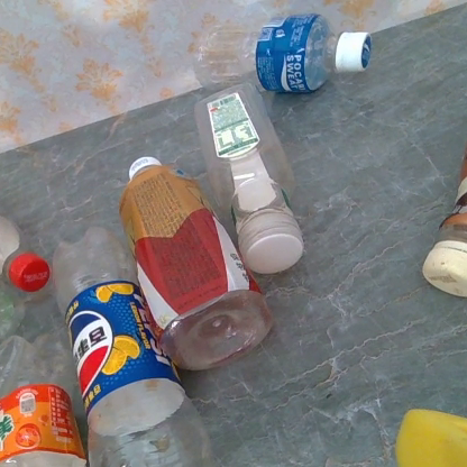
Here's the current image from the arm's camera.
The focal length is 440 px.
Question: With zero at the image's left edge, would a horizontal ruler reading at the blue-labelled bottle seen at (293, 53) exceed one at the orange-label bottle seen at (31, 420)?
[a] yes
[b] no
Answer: [a] yes

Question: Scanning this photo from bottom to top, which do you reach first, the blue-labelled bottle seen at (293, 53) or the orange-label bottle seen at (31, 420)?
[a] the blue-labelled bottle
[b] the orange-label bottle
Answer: [b] the orange-label bottle

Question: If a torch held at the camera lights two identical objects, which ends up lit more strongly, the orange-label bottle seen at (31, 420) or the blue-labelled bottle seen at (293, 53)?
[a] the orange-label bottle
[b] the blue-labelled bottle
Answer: [a] the orange-label bottle

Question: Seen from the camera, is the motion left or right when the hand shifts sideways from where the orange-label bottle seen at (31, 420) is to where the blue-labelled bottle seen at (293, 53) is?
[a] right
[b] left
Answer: [a] right

